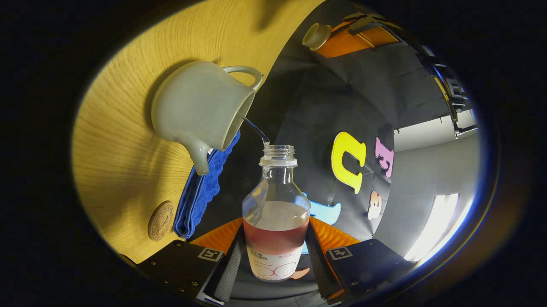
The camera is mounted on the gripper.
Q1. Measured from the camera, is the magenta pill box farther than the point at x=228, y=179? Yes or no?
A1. Not in the image.

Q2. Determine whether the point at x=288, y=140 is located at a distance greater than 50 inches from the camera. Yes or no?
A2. No.

